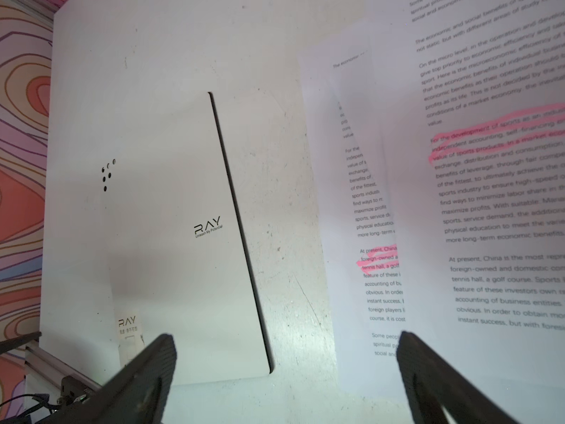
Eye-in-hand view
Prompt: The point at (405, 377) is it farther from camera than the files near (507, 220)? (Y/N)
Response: N

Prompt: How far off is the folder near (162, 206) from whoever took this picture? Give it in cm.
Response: 33.2 cm

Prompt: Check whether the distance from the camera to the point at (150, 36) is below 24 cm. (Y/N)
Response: N

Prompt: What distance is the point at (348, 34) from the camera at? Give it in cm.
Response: 21.7 cm

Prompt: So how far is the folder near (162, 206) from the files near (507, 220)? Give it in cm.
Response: 36.2 cm

